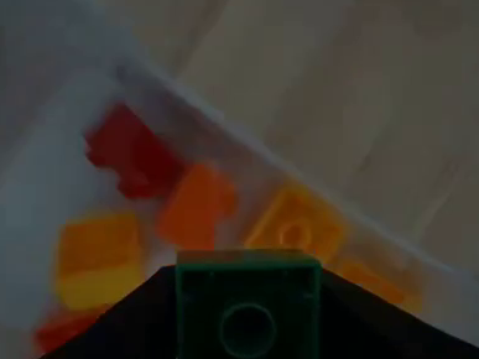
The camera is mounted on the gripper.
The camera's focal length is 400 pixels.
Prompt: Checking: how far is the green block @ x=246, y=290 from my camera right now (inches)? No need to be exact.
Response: Estimated at 3 in.

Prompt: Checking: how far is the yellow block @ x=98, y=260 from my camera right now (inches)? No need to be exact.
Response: Estimated at 6 in.

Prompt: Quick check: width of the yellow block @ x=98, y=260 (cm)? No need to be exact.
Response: Looks like 3 cm.

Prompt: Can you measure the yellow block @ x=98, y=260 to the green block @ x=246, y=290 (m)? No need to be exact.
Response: roughly 0.08 m

